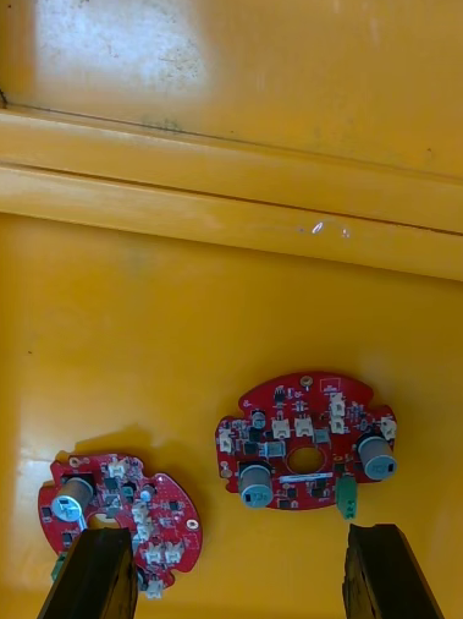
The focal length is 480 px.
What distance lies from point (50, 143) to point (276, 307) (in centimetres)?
12.5

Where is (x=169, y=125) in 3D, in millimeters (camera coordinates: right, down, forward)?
(-27, -80, 210)

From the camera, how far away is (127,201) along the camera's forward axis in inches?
6.14

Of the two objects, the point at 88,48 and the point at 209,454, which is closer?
the point at 88,48

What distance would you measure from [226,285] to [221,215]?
75 millimetres

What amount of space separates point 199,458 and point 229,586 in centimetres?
9.2

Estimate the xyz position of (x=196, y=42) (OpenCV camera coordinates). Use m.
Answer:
(-0.015, -0.111, 0.200)

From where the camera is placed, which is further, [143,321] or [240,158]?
[143,321]

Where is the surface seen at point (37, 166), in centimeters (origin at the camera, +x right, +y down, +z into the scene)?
(-6.1, -4.5, 15.2)

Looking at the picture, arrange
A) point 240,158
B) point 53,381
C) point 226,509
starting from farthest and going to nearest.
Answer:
point 226,509 → point 53,381 → point 240,158

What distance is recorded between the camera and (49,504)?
0.844 feet

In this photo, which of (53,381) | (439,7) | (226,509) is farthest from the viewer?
(226,509)

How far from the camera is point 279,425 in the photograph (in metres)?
0.237

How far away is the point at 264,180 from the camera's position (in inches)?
6.07

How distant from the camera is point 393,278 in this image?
230 millimetres

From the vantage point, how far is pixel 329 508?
0.269 metres

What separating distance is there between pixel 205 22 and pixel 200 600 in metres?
0.308

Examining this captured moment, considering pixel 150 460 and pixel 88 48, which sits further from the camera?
pixel 150 460

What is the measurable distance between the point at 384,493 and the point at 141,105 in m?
0.236

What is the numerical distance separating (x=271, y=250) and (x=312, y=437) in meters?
0.120

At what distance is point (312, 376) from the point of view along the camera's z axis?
0.752ft

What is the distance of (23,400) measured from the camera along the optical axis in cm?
24.8

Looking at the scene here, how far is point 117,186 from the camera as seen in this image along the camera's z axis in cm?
15.4
